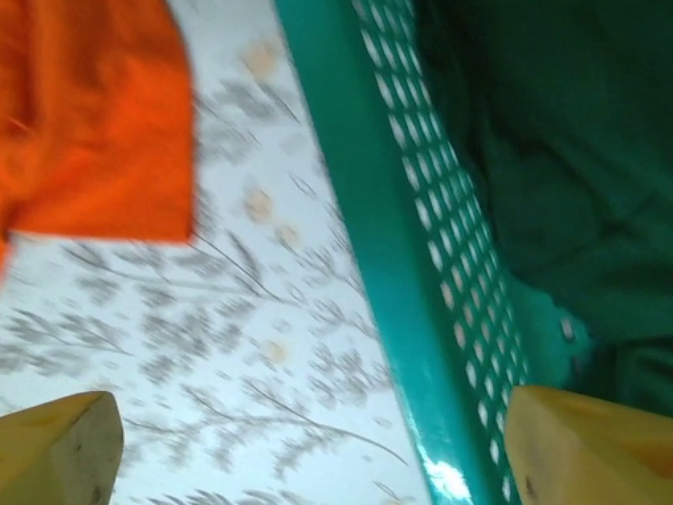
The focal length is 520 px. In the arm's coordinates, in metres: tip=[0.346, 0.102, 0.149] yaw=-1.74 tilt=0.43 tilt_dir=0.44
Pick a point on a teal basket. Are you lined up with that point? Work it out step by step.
Teal basket: pixel (466, 332)
Spot straight below the gripper: (389, 272)
Offset right in the picture: about 0.028 m
Offset up in the picture: about 0.002 m
Picture right, in the arm's axes = (cos(yaw), sin(yaw)) = (cos(-1.74), sin(-1.74)) = (-0.168, -0.986)
Picture up, in the arm's axes = (-sin(yaw), cos(yaw)) = (0.986, -0.168)
Move = offset right * picture right + offset up * picture up = 0.028 * (-0.168, -0.986) + 0.002 * (0.986, -0.168) = (-0.003, -0.028) m
New position = tip + move = (0.346, 0.102) + (-0.003, -0.028) = (0.343, 0.074) m
Distance to move = sqrt((-0.003)^2 + (-0.028)^2) = 0.028 m
Lined up (within 0.02 m)? 0.028 >= 0.02, so no
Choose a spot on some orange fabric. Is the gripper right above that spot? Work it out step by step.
Orange fabric: pixel (36, 90)
Spot straight below the gripper: (389, 272)
Offset right in the picture: about -0.141 m
Offset up in the picture: about 0.079 m
Picture right, in the arm's axes = (cos(yaw), sin(yaw)) = (cos(-1.74), sin(-1.74)) = (-0.168, -0.986)
Picture up, in the arm's axes = (-sin(yaw), cos(yaw)) = (0.986, -0.168)
Move = offset right * picture right + offset up * picture up = -0.141 * (-0.168, -0.986) + 0.079 * (0.986, -0.168) = (0.102, 0.126) m
New position = tip + move = (0.346, 0.102) + (0.102, 0.126) = (0.448, 0.228) m
Distance to move = sqrt(0.102^2 + 0.126^2) = 0.162 m
Lined up (within 0.02 m)? 0.162 >= 0.02, so no
